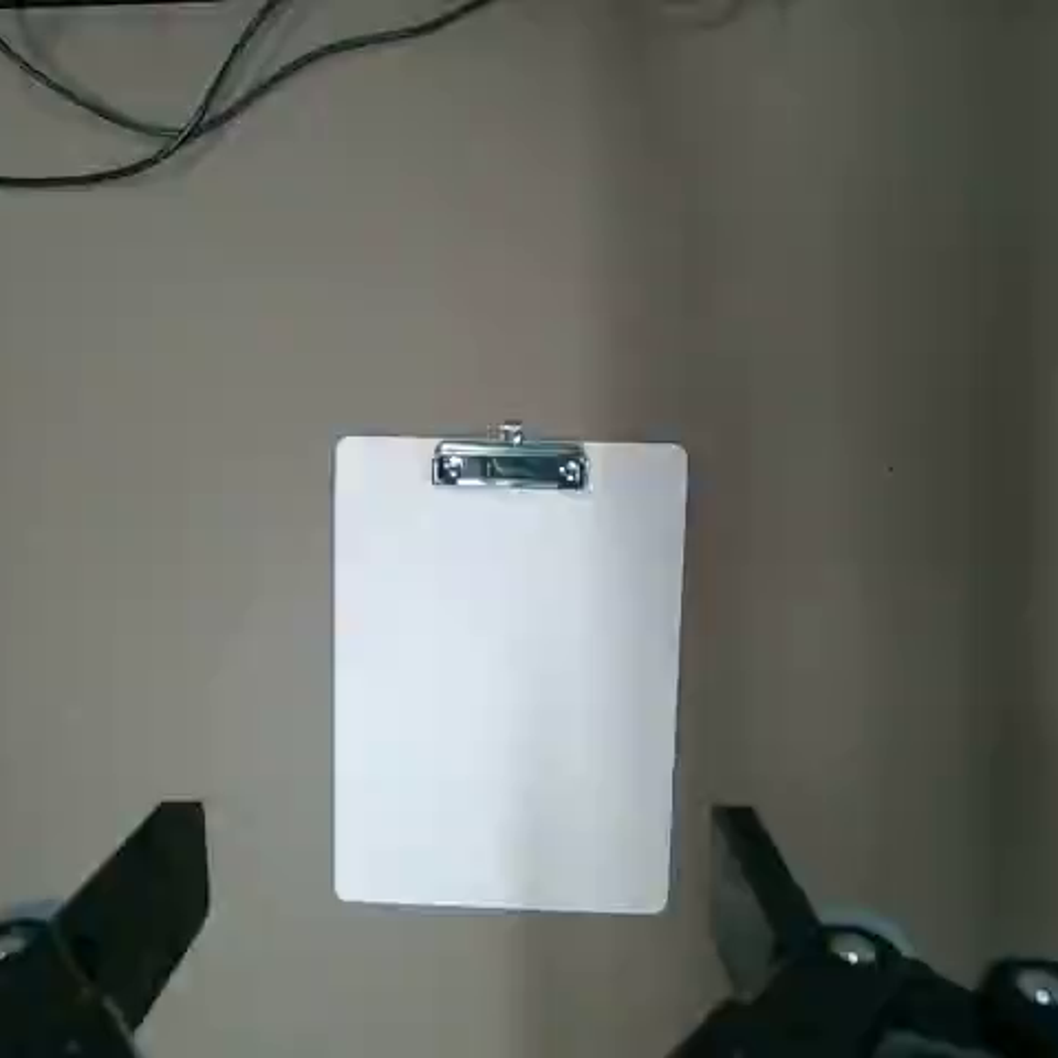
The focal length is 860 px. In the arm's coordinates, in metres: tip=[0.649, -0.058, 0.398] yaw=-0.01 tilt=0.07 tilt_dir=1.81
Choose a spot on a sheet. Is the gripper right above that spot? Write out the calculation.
Sheet: pixel (512, 673)
Spot straight below the gripper: (516, 583)
Offset right in the image ≈ -0.003 m
Offset up in the image ≈ -0.059 m
Image right, in the arm's axes = (cos(yaw), sin(yaw)) = (cos(-0.01), sin(-0.01)) = (1.000, -0.010)
Image up, in the arm's axes = (-sin(yaw), cos(yaw)) = (0.010, 1.000)
Move = offset right * image right + offset up * image up = -0.003 * (1.000, -0.010) + (-0.059) * (0.010, 1.000) = (-0.004, -0.059) m
New position = tip + move = (0.649, -0.058) + (-0.004, -0.059) = (0.645, -0.117) m
Length of the move = sqrt((-0.004)^2 + (-0.059)^2) = 0.059 m
Lined up (within 0.02 m)? 0.059 >= 0.02, so no
